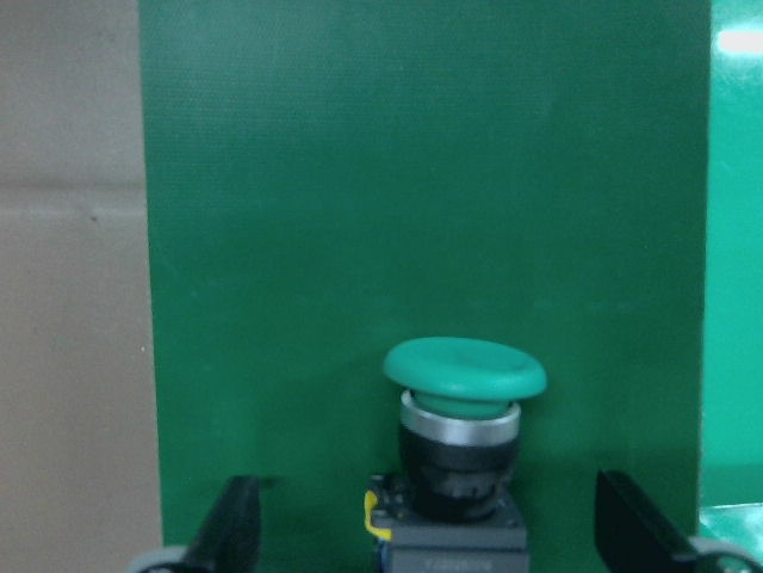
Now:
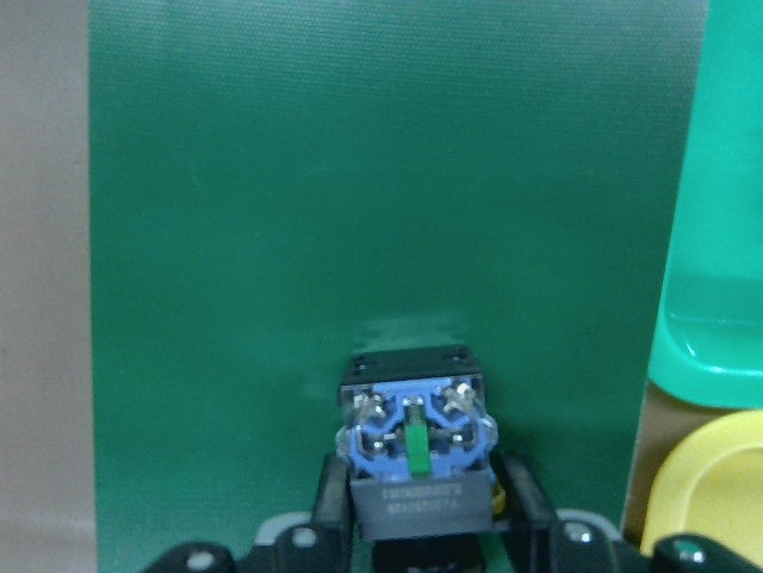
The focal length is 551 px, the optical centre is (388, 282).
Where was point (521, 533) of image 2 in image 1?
on the gripper
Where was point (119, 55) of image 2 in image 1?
[182, 405]
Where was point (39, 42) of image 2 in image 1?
[61, 311]
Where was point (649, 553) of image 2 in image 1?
on the gripper
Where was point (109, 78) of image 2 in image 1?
[172, 426]
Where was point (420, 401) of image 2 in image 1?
out of view
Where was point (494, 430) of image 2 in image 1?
moved
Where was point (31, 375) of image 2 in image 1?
out of view
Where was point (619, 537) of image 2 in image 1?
on the gripper
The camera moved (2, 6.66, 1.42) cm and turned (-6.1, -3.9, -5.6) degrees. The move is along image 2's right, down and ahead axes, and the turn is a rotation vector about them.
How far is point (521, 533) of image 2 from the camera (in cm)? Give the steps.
In image 1: it moves with the camera, so can't triangulate
Estimated depth ≈ 11.5 cm
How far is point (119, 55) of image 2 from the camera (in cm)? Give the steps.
In image 1: (182, 405)
Lens distortion: small
Without the rotation = (182, 405) rotated by (6.1, 3.9, 5.6) degrees = (219, 325)
Parallax in y = 325 − 55 = 270 px
Pixels from centre = 325 − 282 = 43 px
Depth = (focal length × move down − pixels from centre × move ahead) ÷ parallax = (551 × 6.66 − 43 × 1.42) ÷ 270 = (3669.66 − 61.06) ÷ 270 = 3608.6 ÷ 270 = 13.4 cm
